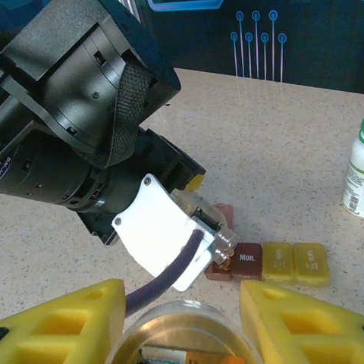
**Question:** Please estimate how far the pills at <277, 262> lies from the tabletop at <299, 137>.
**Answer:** 24.8 centimetres

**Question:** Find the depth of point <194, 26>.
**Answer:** 68.0 centimetres

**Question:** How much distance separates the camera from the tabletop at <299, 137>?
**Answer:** 46.0 centimetres

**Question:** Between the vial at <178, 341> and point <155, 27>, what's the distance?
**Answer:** 82.5 centimetres

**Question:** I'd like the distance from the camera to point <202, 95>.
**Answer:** 64.1 centimetres

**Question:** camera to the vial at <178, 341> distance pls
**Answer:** 7.2 centimetres

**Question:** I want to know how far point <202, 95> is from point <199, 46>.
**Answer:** 14.9 centimetres

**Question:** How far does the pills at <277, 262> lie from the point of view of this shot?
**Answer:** 28.3 centimetres

